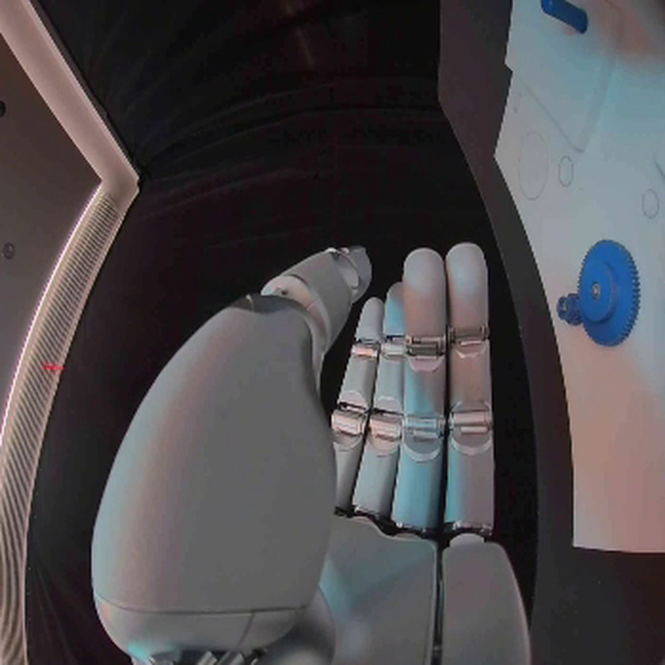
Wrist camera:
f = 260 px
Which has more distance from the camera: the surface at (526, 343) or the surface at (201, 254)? surface at (201, 254)
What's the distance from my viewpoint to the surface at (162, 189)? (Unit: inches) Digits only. 44.5
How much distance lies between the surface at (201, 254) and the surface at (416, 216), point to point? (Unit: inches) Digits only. 29.9
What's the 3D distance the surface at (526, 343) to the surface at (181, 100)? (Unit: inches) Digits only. 61.4
